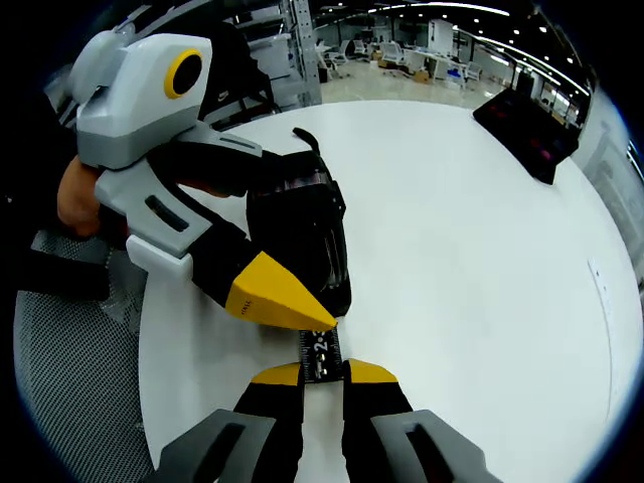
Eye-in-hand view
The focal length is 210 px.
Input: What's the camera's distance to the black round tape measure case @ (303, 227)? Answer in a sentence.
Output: In camera coordinates, the black round tape measure case @ (303, 227) has a depth of 0.106m.
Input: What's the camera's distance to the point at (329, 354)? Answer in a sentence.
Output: In camera coordinates, the point at (329, 354) has a depth of 0.107m.
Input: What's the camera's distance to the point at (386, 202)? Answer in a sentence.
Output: In camera coordinates, the point at (386, 202) has a depth of 0.192m.
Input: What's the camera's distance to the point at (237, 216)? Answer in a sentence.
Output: In camera coordinates, the point at (237, 216) has a depth of 0.219m.
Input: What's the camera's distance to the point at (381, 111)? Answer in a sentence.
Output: In camera coordinates, the point at (381, 111) has a depth of 0.315m.
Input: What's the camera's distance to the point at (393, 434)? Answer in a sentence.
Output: In camera coordinates, the point at (393, 434) has a depth of 0.044m.
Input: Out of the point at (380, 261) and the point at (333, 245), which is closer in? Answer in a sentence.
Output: Of the point at (380, 261) and the point at (333, 245), the one in front from the camera's view is the point at (333, 245).
